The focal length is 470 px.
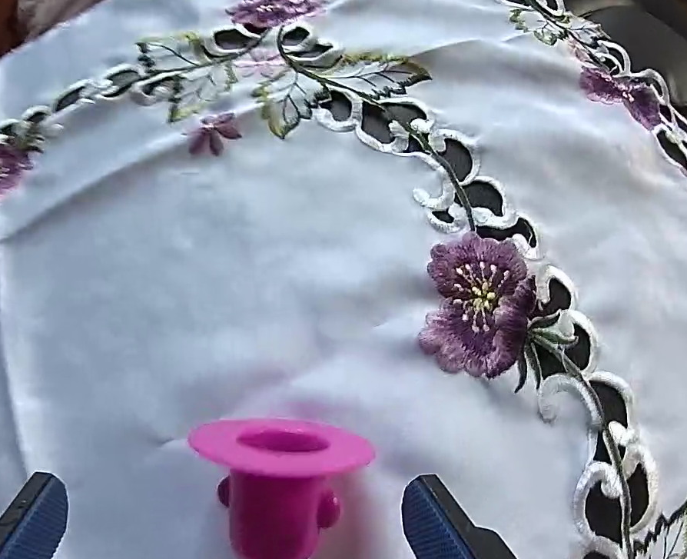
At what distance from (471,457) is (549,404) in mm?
38

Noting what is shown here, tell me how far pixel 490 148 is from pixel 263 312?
13.4 centimetres

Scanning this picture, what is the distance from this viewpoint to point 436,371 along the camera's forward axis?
17.0cm

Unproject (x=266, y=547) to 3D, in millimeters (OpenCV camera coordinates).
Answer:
(-20, 78, 121)

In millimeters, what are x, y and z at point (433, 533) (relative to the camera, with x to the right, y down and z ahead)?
(23, 55, 94)

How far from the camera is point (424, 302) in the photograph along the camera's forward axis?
0.183m

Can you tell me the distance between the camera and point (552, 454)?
0.155m

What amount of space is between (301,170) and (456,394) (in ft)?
0.389

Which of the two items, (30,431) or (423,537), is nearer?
(423,537)

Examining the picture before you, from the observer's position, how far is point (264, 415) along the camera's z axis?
0.538ft

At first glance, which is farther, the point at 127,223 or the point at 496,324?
the point at 127,223

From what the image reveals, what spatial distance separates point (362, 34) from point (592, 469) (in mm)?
249

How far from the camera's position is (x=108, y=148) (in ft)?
0.737

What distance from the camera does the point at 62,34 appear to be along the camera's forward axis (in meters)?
0.283

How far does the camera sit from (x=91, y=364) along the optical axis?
6.81 inches

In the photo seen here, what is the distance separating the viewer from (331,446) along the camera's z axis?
0.139 m

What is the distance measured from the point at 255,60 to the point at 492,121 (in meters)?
0.134

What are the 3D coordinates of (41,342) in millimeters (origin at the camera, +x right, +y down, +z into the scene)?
(-132, 25, 177)

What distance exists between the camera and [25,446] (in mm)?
155

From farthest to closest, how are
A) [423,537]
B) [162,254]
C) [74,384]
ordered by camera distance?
[162,254] → [74,384] → [423,537]

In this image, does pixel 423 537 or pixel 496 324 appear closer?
pixel 423 537

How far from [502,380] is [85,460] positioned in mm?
163

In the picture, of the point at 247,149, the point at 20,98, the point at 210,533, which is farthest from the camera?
the point at 20,98
